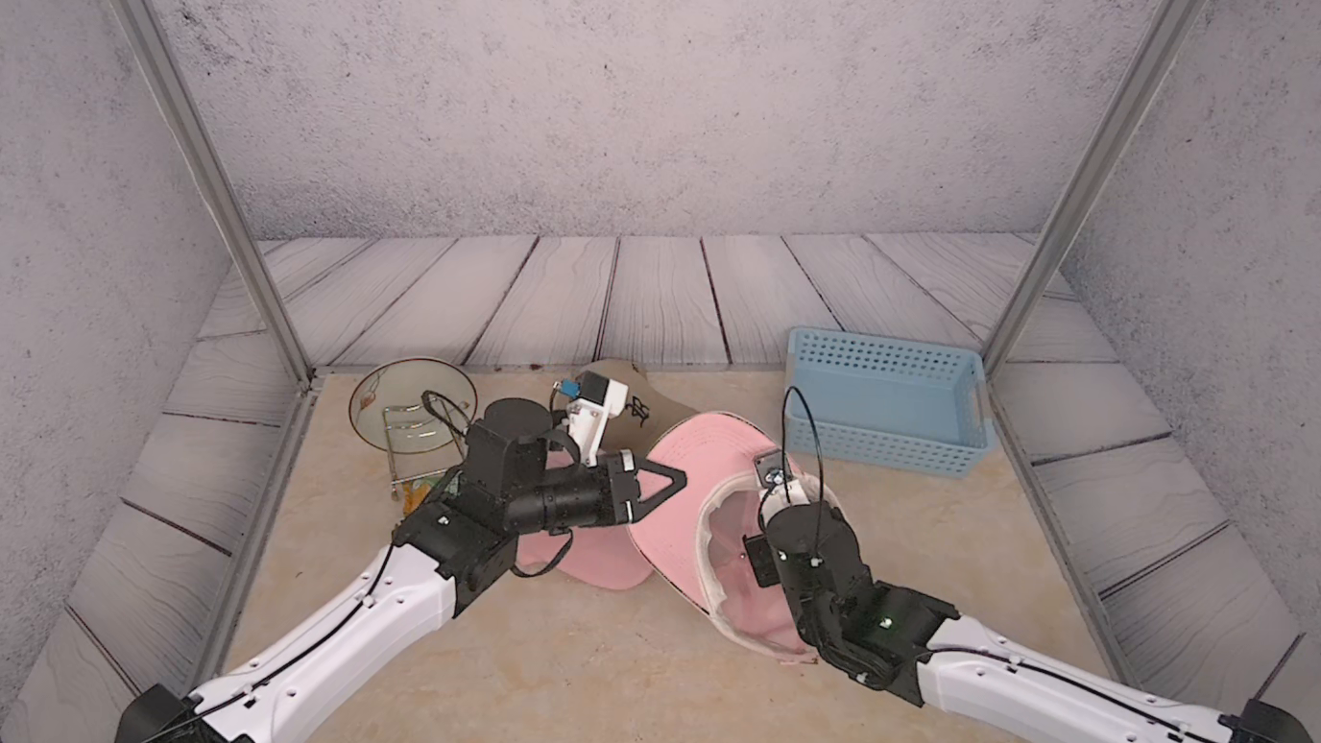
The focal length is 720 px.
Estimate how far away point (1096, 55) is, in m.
0.887
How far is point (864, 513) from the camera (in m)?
1.054
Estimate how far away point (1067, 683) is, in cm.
49.6
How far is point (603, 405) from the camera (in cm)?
68.2
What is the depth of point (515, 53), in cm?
88.5
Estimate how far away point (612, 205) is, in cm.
104.4
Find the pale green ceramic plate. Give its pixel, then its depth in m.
(387, 408), 1.006 m
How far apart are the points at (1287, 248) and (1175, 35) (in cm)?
29.9
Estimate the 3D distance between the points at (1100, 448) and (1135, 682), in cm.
30.4
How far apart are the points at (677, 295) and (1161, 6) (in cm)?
67.6
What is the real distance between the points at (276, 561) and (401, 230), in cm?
50.4
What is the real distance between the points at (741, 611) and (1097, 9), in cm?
81.5
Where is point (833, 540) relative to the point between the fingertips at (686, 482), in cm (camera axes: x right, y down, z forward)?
10.4, 3.6, -13.0
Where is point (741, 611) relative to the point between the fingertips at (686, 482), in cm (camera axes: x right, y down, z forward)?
6.7, 14.7, 7.3
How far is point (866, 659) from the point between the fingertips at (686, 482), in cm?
22.7
